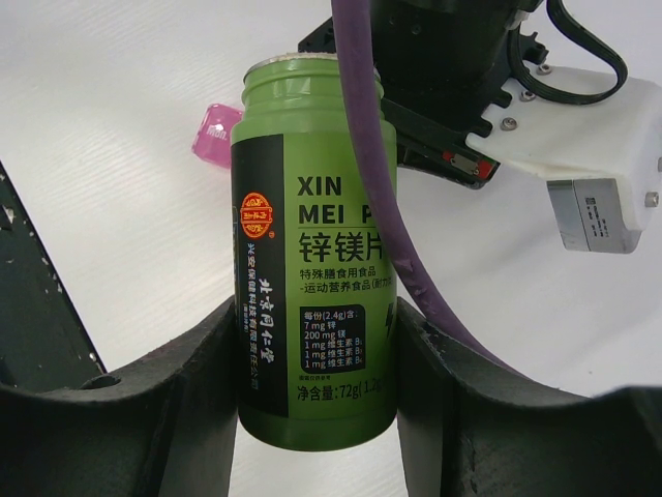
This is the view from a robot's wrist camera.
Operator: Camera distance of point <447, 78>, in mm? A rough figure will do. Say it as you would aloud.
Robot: one hundred fifty-two millimetres
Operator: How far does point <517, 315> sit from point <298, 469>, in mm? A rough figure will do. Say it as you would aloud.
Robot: one hundred eighty-nine millimetres
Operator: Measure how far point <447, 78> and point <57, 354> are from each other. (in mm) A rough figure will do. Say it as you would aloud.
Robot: three hundred five millimetres
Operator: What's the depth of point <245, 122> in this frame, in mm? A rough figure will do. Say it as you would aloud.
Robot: one hundred five millimetres
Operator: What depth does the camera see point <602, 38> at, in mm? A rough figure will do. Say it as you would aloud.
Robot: three hundred eight millimetres
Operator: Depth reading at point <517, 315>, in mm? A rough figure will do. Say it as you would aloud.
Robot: two hundred eighty-nine millimetres
